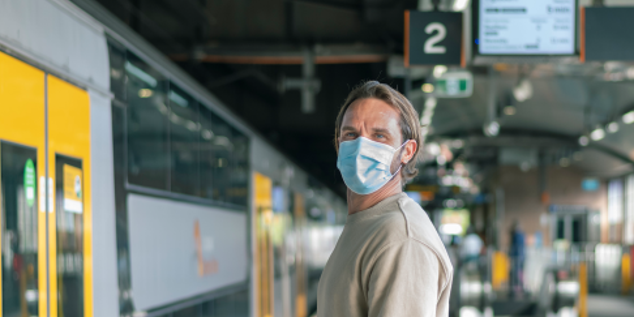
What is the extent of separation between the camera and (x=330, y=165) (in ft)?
104

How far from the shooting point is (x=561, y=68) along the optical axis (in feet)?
45.0

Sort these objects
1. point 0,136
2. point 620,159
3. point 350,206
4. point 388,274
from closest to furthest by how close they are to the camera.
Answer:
point 388,274
point 350,206
point 0,136
point 620,159

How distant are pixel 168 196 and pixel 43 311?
2076 millimetres

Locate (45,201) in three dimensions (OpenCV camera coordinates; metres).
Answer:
(-1.11, 0.18, 3.49)

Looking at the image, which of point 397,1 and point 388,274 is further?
point 397,1

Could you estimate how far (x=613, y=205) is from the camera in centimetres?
3525

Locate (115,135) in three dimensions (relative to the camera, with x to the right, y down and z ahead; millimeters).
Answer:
(-1057, -122, 4502)

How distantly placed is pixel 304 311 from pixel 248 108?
4.59 m

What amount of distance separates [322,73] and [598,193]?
2413 cm

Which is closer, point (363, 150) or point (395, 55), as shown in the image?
point (363, 150)

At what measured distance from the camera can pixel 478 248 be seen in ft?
74.4

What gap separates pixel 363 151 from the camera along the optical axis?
6.40ft

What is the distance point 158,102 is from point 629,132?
2200cm

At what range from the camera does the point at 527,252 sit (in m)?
18.1

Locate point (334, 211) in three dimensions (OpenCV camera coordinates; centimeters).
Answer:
(45, 136, 2150)

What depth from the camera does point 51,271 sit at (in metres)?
3.54

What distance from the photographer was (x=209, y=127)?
272 inches

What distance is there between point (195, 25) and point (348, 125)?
31.8 feet

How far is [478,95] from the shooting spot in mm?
23154

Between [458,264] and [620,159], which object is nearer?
[458,264]

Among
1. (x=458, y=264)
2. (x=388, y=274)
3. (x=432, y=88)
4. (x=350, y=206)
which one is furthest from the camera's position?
(x=458, y=264)

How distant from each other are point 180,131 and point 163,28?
609 centimetres
